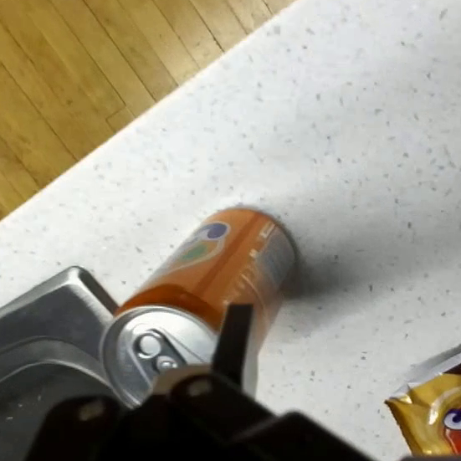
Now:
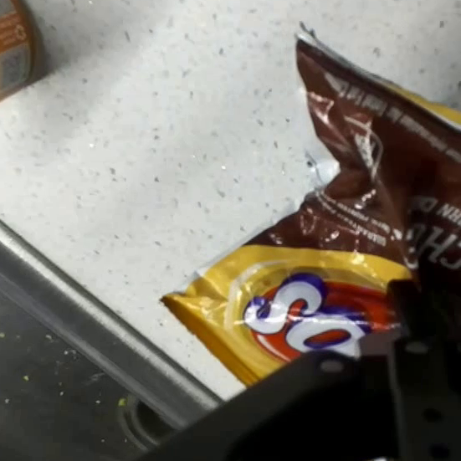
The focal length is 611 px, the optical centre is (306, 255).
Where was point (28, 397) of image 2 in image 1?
out of view
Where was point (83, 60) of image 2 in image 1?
[325, 296]
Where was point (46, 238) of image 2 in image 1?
hidden
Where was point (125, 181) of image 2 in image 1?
[320, 382]
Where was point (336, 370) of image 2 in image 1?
on the gripper
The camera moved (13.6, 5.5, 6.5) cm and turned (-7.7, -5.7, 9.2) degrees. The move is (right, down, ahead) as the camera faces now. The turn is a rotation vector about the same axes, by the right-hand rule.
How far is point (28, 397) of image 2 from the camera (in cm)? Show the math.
Same point in image 1: out of view, so can't triangulate
Estimated depth ≈ 61.9 cm
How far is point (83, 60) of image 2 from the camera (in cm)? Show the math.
Same point in image 1: (325, 296)
Lens distortion: small
With the camera's turn undone = (325, 296) rotated by (7.7, 5.7, -9.2) degrees = (386, 206)
Shift in x = 386 - 83 = 303 px
Pixels from centre = 386 - 306 = 80 px
Depth = (focal length * move right - pixels from centre * move ahead) / shift = (611 * 13.6 - 80 * 6.5) / 303 = (8309.6 - 520) / 303 = 7789.6 / 303 = 25.7 cm
